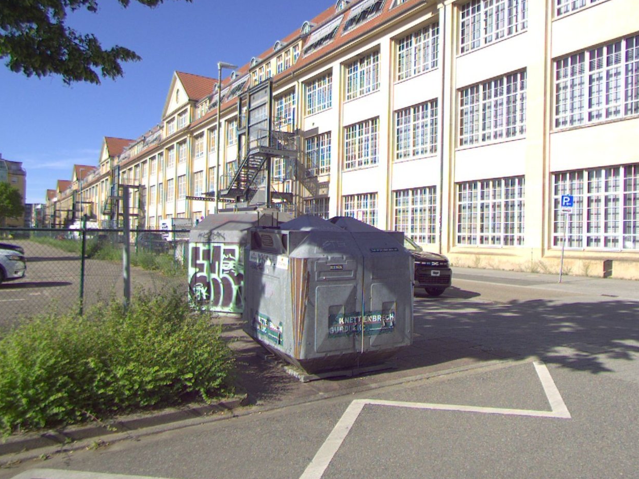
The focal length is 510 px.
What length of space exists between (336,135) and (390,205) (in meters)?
8.29

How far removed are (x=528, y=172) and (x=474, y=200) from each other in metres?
3.91

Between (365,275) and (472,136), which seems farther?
(472,136)

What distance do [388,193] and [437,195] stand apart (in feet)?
17.9

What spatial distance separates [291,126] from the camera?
45.5m

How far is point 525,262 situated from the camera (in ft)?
81.6

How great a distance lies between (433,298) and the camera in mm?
12055

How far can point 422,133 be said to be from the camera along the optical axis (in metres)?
32.5

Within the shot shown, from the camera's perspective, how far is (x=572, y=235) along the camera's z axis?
23.8 m

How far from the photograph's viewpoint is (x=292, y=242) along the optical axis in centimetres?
516

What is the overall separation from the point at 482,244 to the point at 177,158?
189 feet

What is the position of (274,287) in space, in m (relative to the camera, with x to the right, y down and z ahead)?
(-0.48, 0.49, 5.40)

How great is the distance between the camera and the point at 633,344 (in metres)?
7.34

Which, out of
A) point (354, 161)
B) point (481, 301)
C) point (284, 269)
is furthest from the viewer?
point (354, 161)

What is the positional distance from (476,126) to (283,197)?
23.0m

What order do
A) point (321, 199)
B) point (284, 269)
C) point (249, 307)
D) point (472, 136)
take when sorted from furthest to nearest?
point (321, 199) > point (472, 136) > point (249, 307) > point (284, 269)

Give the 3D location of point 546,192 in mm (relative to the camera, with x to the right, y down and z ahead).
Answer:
(10935, -2201, 24581)

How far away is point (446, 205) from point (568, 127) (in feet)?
25.8

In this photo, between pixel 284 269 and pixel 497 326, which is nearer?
pixel 284 269

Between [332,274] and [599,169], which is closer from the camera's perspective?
[332,274]

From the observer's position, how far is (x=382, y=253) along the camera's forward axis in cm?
546

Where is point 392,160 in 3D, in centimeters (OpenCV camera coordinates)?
(494, -519, 3458)

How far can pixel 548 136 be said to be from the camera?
24.4m
